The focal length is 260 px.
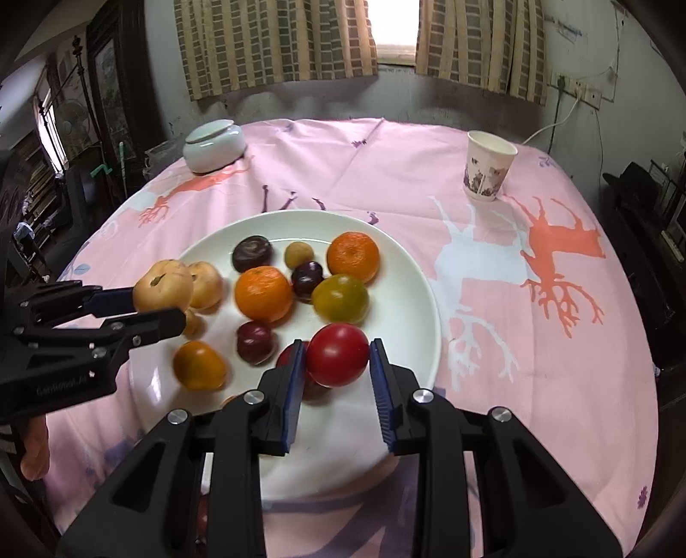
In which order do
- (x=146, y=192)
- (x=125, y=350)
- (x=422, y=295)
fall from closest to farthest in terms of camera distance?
(x=125, y=350) < (x=422, y=295) < (x=146, y=192)

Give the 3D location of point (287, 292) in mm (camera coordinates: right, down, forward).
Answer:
(-40, 9, 199)

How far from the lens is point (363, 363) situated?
11.8 cm

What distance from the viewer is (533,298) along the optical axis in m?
0.202

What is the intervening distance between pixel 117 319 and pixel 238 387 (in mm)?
108

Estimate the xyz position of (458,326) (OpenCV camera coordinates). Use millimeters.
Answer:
(97, 37, 199)

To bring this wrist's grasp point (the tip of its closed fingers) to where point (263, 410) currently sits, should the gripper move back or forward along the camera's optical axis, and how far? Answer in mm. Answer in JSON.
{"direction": "back", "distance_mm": 54}

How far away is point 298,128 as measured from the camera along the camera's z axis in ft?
1.762

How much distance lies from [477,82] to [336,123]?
512mm

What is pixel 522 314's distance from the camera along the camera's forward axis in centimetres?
19.4

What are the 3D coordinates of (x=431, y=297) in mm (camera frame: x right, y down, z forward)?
(67, 12, 184)

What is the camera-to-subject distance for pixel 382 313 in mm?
210

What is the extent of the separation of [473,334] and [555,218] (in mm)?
242

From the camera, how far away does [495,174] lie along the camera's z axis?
277 millimetres

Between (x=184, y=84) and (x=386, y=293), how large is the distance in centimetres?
157.2

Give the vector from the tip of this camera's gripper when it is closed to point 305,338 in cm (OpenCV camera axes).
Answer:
(-2.8, 0.9, 7.5)

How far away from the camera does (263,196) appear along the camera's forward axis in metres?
0.350

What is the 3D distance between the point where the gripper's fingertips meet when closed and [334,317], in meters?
0.057

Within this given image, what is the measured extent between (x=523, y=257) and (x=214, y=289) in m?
0.310

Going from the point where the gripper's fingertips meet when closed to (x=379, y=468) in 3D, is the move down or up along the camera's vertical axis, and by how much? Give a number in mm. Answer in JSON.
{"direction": "down", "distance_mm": 84}

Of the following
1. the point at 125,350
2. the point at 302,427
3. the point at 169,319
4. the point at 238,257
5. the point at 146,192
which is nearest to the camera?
the point at 125,350

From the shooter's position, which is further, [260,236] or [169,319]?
[260,236]

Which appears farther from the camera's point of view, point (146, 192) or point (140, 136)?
point (140, 136)

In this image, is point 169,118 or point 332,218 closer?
point 332,218

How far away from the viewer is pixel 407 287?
205 mm

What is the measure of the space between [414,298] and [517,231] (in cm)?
18.5

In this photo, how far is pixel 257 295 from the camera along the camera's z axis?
0.190 meters
